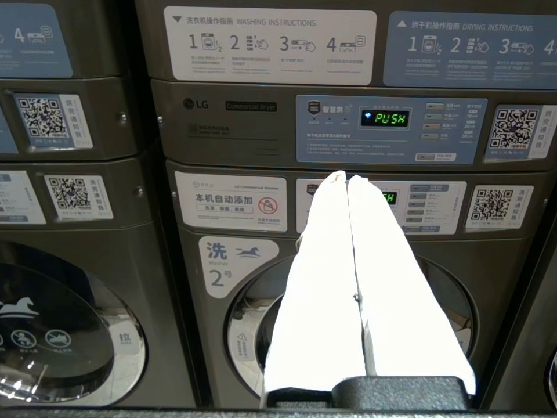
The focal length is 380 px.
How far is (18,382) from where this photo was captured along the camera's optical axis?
961mm

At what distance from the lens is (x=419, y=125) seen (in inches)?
21.60

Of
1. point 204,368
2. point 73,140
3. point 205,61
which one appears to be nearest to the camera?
point 205,61

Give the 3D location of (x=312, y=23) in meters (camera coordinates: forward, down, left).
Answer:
(0.498, -0.243, -0.045)

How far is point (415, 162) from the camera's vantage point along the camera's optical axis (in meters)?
0.579

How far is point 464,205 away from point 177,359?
0.726 metres

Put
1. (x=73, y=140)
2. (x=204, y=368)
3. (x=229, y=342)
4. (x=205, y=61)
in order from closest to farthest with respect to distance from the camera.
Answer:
(x=205, y=61)
(x=73, y=140)
(x=229, y=342)
(x=204, y=368)

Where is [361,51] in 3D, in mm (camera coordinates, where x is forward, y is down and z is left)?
(508, -212, -113)

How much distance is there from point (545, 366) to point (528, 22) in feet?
2.298

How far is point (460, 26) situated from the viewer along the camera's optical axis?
0.482m

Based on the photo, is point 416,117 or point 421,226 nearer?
point 416,117

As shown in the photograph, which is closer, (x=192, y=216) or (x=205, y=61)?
(x=205, y=61)

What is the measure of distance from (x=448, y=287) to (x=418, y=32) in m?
0.466

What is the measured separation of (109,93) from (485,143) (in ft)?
1.910

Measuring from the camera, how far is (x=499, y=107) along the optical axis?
53.2 centimetres

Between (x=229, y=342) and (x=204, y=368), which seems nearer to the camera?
(x=229, y=342)

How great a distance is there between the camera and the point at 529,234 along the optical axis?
64.8 centimetres

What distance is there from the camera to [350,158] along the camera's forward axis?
58.4 centimetres

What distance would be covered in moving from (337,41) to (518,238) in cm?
47.1

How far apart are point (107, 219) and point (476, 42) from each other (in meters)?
0.656

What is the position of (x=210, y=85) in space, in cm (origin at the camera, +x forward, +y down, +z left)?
(55.5, -17.6, 9.6)

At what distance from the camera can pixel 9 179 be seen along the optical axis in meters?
0.671

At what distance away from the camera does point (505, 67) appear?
502 mm
